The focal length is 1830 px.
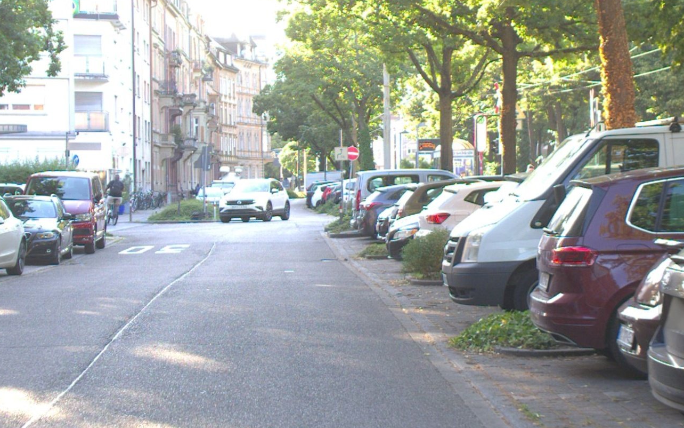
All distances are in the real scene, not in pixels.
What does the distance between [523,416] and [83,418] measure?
286 cm

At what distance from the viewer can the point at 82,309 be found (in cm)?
2122

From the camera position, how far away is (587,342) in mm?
13708

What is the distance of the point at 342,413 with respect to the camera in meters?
12.4

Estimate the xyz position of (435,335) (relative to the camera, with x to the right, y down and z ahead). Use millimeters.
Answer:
(917, 1189, 17971)

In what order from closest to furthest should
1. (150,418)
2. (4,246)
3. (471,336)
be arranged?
(150,418) < (471,336) < (4,246)

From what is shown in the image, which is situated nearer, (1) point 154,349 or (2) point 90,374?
(2) point 90,374

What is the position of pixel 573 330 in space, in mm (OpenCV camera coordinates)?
(1748, 865, 13824)

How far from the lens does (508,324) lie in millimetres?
16567

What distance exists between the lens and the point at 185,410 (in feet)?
39.7

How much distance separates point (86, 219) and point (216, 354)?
2781cm

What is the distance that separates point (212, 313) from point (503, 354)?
17.7 ft

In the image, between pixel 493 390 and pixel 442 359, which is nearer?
pixel 493 390

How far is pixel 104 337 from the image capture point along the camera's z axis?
1734 cm

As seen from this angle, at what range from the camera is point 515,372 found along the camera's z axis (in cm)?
1452

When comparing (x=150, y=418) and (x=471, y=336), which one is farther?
(x=471, y=336)

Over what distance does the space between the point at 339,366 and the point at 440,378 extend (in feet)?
3.55

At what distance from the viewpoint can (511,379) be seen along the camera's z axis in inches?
554

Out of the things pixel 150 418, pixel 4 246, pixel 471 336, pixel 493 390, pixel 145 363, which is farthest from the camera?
pixel 4 246

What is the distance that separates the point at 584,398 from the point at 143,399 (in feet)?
10.1

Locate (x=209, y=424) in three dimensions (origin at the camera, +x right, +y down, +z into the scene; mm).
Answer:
(-831, 1308, 11409)

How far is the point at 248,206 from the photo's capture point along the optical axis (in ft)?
219

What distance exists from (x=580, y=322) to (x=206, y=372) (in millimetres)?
2963
